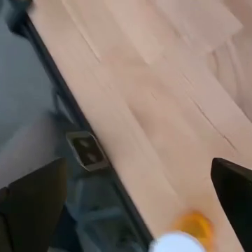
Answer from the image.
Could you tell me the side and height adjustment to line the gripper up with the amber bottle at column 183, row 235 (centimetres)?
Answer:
right: 3.6 cm, down: 7.9 cm
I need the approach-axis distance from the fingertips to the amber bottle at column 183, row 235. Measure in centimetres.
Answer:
3.4 cm
